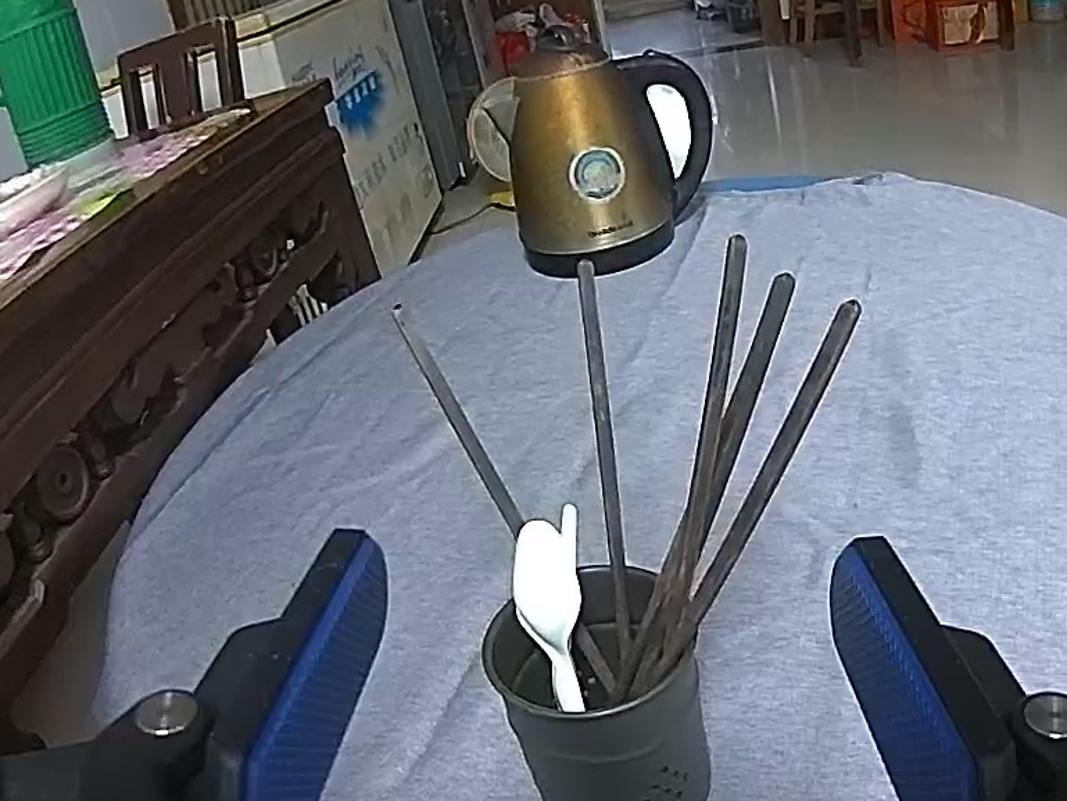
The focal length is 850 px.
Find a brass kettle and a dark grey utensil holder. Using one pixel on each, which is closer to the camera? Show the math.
Brass kettle: at (598, 196), depth: about 81.9 cm
Dark grey utensil holder: at (622, 778), depth: about 27.8 cm
Comparison: 27.8 < 81.9
Closer: dark grey utensil holder
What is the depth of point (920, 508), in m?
0.459
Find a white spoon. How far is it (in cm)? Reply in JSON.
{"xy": [544, 571], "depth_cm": 31.5}
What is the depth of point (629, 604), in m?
0.316
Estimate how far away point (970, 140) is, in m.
2.790
